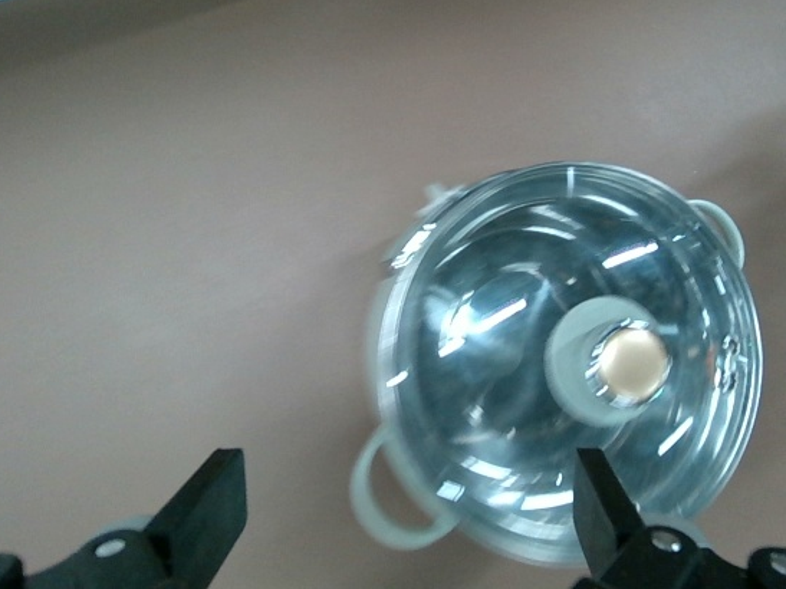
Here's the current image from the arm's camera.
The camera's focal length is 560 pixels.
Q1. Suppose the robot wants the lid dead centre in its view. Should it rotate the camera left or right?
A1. Right

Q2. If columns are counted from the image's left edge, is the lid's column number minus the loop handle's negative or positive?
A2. Positive

